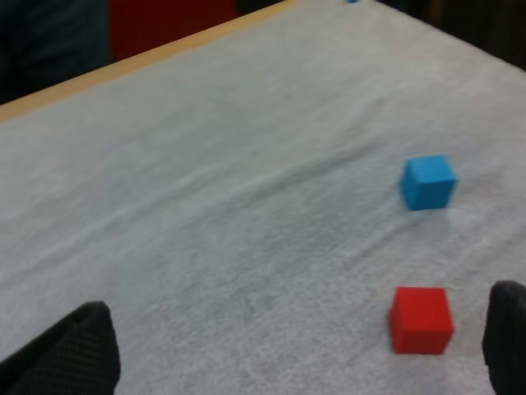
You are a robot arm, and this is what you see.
### Is a gripper opening of 10 cm wide enough to fit around the red cube @ 422,328? Format: JSON
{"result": true}

### Is the blue cube @ 428,183 located up or down from the red cube @ 422,328, as seen in the picture? Format: JSON
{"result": "up"}

### In the robot's view, is the blue cube @ 428,183 narrower than 3.9 cm? Format: JSON
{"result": false}

